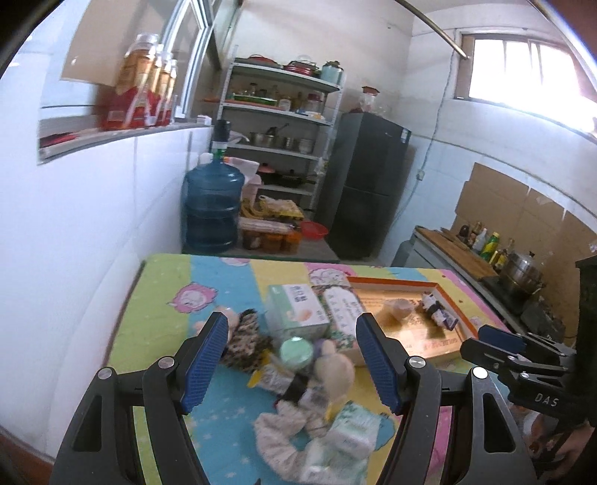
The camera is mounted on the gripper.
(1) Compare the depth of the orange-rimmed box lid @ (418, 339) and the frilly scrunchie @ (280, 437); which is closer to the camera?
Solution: The frilly scrunchie
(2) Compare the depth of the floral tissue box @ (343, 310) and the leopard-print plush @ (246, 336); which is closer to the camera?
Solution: The leopard-print plush
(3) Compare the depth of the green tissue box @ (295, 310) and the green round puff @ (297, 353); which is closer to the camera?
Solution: The green round puff
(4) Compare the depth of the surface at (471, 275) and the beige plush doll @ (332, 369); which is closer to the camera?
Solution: The beige plush doll @ (332, 369)
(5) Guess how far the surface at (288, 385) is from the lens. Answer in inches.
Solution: 9.7 in
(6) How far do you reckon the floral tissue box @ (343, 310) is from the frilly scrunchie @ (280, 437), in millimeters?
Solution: 209 mm
